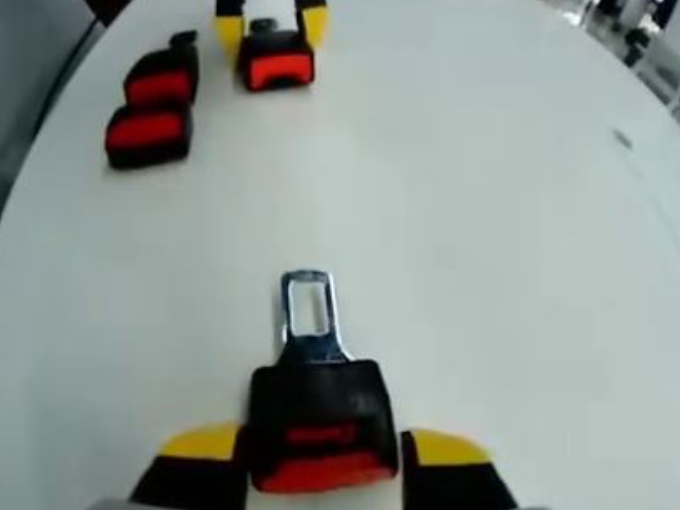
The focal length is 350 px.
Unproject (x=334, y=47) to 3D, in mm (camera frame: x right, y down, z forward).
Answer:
(-1, -196, 292)

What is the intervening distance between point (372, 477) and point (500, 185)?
195 mm

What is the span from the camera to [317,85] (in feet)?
0.81

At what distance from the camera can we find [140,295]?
5.68 inches

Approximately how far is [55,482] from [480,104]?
0.39 m

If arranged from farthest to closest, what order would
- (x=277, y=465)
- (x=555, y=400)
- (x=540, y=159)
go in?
1. (x=540, y=159)
2. (x=555, y=400)
3. (x=277, y=465)

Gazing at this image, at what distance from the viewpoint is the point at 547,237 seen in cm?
20.1

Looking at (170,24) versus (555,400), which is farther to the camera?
(170,24)

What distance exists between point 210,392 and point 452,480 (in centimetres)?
9.9

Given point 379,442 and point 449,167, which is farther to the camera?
point 449,167

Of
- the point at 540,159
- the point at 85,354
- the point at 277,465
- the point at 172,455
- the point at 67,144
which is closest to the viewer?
the point at 172,455

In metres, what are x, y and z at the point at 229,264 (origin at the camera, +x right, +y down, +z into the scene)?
(-0.052, 0.004, 0.159)

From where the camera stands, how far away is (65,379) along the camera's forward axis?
0.12 m

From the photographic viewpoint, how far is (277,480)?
94 millimetres

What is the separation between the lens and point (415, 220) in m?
0.19

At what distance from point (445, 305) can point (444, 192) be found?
75 mm

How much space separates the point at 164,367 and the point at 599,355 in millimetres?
233

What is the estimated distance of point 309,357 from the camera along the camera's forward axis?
13.1cm

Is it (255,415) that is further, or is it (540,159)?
(540,159)

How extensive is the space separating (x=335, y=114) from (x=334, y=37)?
0.468 ft

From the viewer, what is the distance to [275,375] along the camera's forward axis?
0.12 meters

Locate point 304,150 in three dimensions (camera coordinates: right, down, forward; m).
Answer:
(-0.021, -0.063, 0.206)

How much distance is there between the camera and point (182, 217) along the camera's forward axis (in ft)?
0.56
